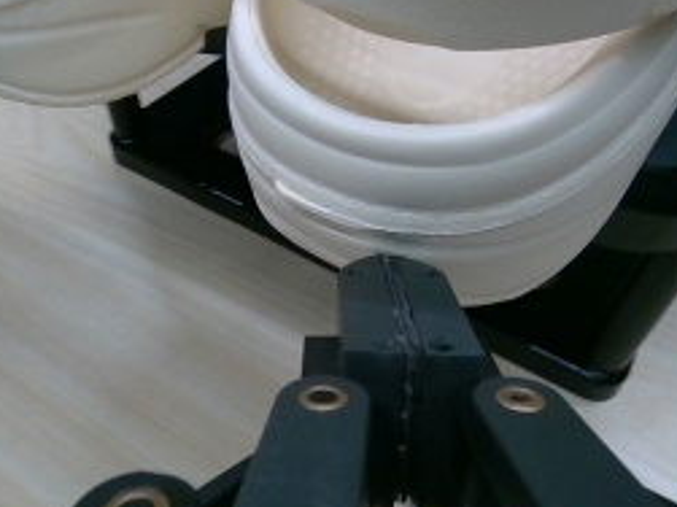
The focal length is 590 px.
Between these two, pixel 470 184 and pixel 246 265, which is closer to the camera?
pixel 470 184

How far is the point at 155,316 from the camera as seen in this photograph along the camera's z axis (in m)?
0.25

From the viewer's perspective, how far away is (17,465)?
0.20m

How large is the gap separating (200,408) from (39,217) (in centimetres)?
13.7

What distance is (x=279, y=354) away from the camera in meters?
0.23

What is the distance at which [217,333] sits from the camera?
24.3 centimetres

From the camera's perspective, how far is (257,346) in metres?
0.24

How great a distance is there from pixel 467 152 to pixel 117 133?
0.24 meters

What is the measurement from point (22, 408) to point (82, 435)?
0.089 ft

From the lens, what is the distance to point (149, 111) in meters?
0.31

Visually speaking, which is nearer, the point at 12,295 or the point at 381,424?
the point at 381,424

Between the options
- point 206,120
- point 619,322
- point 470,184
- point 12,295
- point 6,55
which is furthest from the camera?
point 206,120

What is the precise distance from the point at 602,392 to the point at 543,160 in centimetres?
14.5

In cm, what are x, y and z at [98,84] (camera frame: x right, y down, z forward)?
(-6.7, -4.7, 16.3)

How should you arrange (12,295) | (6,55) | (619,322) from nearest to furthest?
(6,55) < (619,322) < (12,295)

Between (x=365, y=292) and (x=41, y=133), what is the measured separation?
12.09 inches

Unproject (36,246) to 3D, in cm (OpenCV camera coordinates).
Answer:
(-14.0, -0.3, 27.1)

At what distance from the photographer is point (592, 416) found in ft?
0.73

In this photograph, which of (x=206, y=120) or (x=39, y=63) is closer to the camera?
(x=39, y=63)

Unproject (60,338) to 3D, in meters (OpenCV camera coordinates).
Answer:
(-0.114, 0.035, 0.238)

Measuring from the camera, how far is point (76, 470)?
0.662 ft

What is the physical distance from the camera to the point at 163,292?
25.6 centimetres
